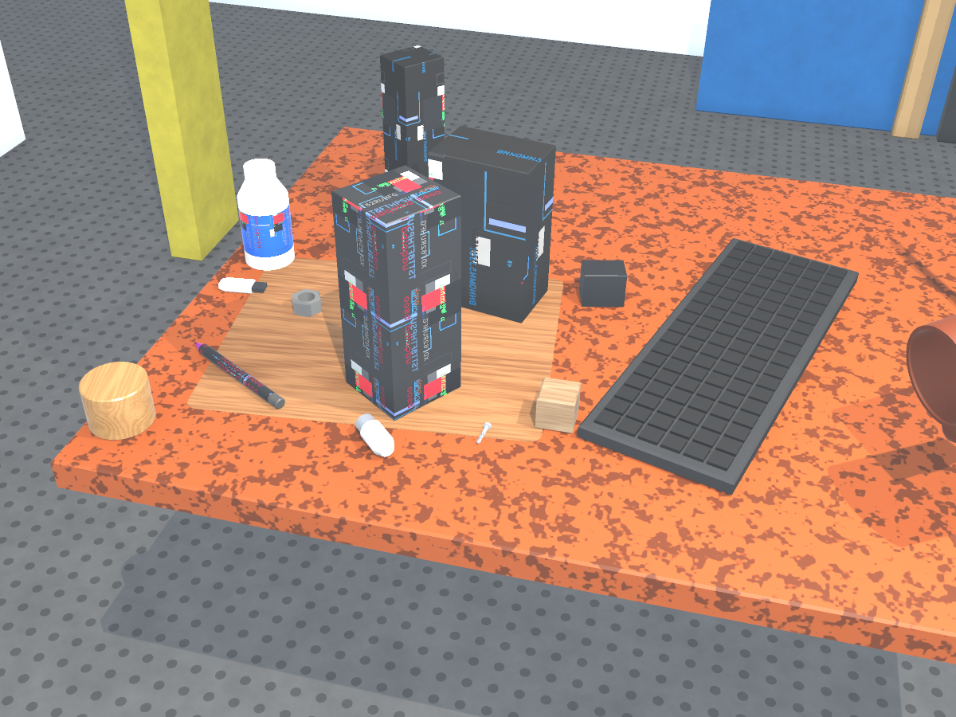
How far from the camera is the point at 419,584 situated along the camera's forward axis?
164.5 cm

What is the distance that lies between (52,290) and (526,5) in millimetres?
1995

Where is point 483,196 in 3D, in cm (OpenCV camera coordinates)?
(0.5, -14.2, 92.6)

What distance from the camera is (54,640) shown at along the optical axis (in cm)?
155.0

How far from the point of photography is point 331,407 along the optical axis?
881mm

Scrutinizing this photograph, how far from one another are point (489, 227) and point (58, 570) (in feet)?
3.54

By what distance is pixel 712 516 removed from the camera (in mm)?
782

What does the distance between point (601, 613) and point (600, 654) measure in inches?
3.00

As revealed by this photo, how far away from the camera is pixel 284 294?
40.19 inches

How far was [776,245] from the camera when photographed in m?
1.11

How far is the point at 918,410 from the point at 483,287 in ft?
1.28

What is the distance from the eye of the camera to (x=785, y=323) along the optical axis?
0.96m

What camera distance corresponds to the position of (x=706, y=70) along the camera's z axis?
3.08 meters

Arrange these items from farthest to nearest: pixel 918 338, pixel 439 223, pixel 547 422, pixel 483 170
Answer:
1. pixel 483 170
2. pixel 547 422
3. pixel 439 223
4. pixel 918 338

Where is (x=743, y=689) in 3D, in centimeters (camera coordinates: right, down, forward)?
(37.5, 46.7, 149.3)

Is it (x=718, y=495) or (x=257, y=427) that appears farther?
(x=257, y=427)

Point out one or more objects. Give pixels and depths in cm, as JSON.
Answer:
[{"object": "box", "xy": [400, 288], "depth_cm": 80.0}, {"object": "keyboard", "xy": [722, 365], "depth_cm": 90.6}]

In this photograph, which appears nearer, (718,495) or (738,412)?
(718,495)
